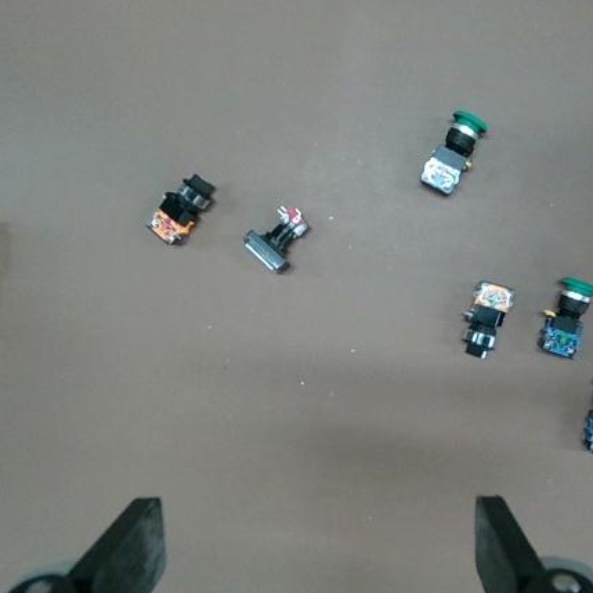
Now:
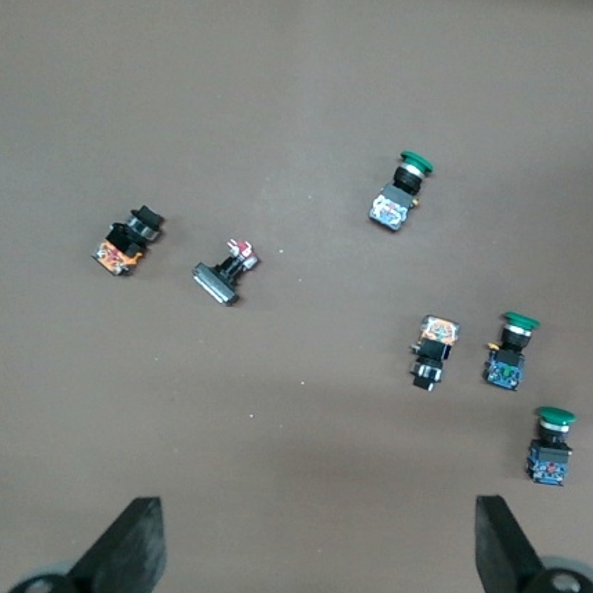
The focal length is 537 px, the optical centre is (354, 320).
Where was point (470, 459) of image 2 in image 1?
[524, 429]
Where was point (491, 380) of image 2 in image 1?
[547, 348]
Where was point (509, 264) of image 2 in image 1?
[567, 228]
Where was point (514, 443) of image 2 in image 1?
[571, 413]
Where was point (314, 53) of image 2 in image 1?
[363, 12]
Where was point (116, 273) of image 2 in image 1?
[170, 242]
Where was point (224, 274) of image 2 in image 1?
[275, 241]
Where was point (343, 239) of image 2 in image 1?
[394, 205]
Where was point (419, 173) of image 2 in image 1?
[472, 133]
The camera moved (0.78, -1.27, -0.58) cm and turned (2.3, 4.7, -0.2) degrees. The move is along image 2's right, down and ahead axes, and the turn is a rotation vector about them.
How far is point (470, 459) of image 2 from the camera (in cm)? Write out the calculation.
In image 1: (524, 429)
Lens distortion: small
Without the rotation = (524, 429) rotated by (-2.3, -4.7, 0.2) degrees = (478, 449)
Disparity in y = 449 − 459 = -10 px
Pixels from centre = 449 − 320 = 129 px
Depth = (focal length × move down − pixels from centre × move ahead) / disparity = (537 × (-1.27) − 129 × (-0.58)) / (-10) = (-681.99 − (-74.82)) / (-10) = -607.17 / (-10) = 60.7 cm
